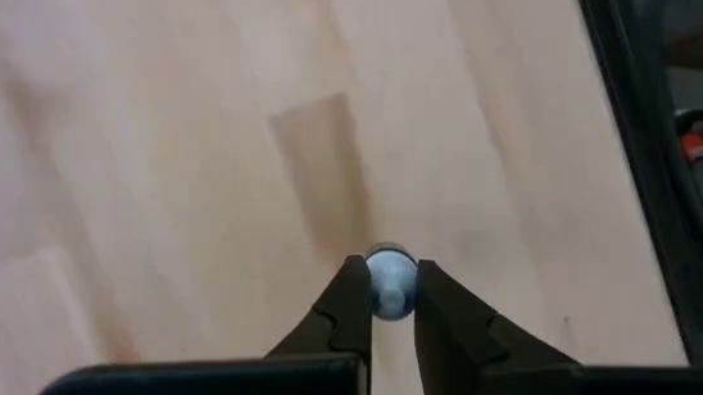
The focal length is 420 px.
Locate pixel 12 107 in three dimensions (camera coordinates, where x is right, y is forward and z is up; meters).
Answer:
(-0.132, 0.166, 0.035)

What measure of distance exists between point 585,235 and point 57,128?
22.0cm

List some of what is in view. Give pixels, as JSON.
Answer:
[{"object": "tiny bottle", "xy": [390, 284]}]

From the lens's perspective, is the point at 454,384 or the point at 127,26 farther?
the point at 127,26

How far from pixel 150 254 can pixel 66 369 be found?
0.058 meters

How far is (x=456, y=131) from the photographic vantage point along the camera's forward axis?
17.1cm

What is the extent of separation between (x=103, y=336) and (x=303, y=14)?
152 mm

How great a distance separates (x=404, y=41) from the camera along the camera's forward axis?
17.0 cm

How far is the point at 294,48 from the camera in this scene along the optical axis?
0.553 ft

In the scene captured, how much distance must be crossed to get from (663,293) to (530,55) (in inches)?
4.66

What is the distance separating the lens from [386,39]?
6.67 inches

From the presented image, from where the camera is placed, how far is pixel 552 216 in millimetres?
172

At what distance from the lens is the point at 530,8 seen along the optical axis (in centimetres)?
17.1

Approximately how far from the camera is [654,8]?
0.163m

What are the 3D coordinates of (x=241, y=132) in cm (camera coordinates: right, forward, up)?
(-4.4, 16.8, 2.6)

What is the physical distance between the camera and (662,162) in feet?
0.558

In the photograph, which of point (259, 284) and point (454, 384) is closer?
point (454, 384)
